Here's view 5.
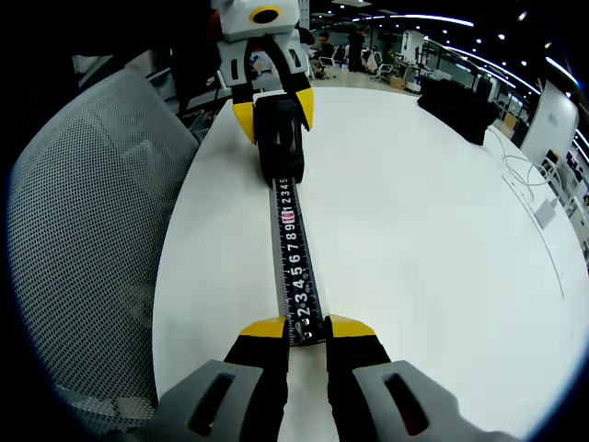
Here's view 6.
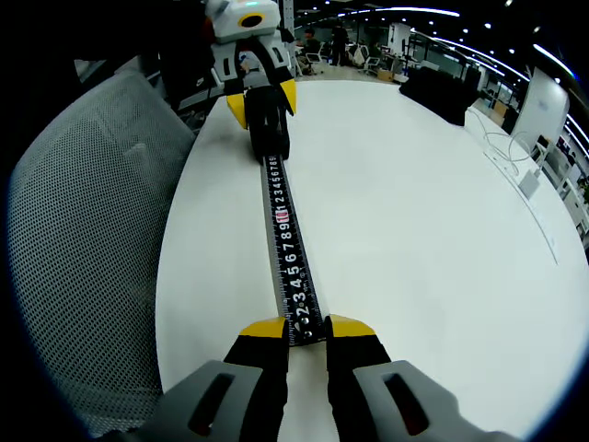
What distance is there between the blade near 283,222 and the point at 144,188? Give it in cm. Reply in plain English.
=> Around 18.5 cm, point to point.
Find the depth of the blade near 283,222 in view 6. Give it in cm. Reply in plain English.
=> Close to 16.5 cm.
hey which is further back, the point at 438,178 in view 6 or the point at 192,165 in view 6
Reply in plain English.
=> The point at 192,165 in view 6 is deeper.
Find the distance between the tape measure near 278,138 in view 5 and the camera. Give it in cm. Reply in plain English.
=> 16.9 cm from the camera.
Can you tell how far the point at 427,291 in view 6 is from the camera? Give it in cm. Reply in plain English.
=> Estimated at 13.1 cm.
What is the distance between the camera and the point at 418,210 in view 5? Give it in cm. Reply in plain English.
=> 18.2 cm from the camera.
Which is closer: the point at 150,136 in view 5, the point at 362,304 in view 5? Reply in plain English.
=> The point at 362,304 in view 5 is nearer.
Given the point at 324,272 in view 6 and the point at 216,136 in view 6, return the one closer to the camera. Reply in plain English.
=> Going with the point at 324,272 in view 6.
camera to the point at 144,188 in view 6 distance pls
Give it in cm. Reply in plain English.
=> The depth is 18.3 cm.
